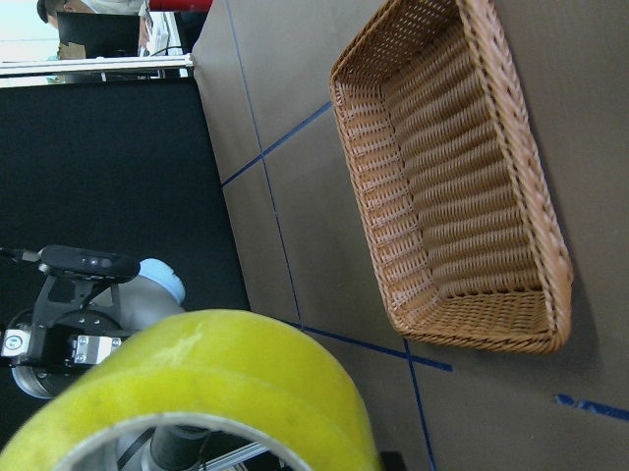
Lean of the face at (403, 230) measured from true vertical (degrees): 27
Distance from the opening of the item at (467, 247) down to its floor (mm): 60
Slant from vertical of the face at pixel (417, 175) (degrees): 88
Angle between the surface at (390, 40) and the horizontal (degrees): 69
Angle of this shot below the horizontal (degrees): 25
